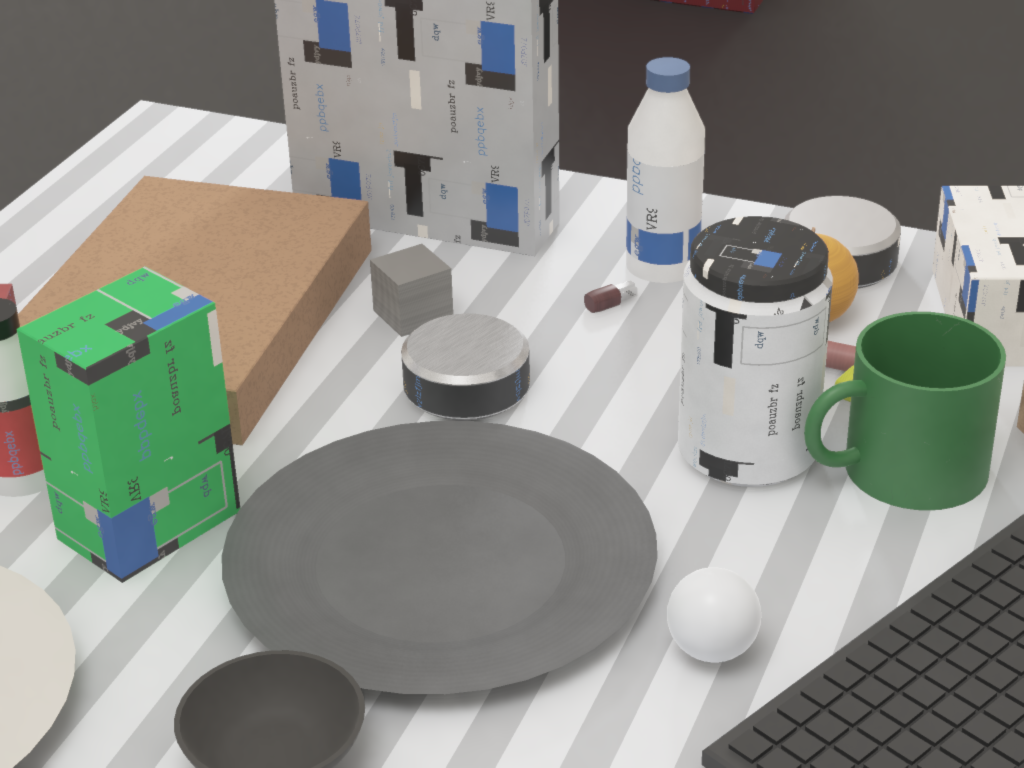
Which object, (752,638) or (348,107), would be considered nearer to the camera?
(752,638)

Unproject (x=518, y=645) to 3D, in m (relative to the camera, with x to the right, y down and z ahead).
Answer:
(0.004, 0.144, 1.066)

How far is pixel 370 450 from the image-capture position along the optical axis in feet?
4.00

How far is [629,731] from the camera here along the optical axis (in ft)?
3.36

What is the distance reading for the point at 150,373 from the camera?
1087mm

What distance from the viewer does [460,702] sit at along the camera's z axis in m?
1.04

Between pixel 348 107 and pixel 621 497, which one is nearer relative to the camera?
pixel 621 497

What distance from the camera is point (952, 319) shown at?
1195mm

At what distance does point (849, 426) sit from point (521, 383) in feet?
0.71

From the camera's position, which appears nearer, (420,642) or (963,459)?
(420,642)

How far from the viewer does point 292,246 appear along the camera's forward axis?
1.38 meters

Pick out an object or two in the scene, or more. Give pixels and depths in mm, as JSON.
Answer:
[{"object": "plate", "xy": [441, 556], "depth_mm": 1142}, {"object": "box", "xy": [132, 420], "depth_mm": 1090}]

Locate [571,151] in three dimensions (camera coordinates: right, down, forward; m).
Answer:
(0.092, -0.358, 2.970)

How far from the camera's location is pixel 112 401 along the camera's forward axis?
1.07m

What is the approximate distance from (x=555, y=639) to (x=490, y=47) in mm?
480

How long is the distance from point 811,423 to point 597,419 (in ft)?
0.53

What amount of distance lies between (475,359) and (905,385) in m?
0.29

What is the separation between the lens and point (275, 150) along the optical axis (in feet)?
5.24
